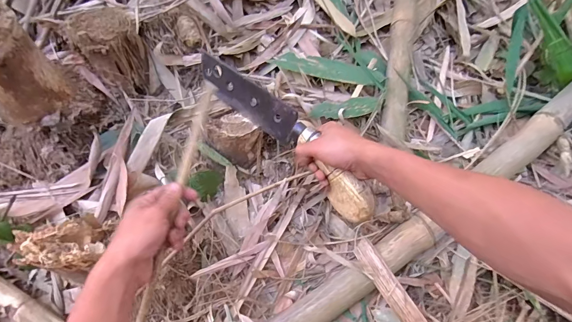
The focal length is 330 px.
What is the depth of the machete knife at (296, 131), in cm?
52.5
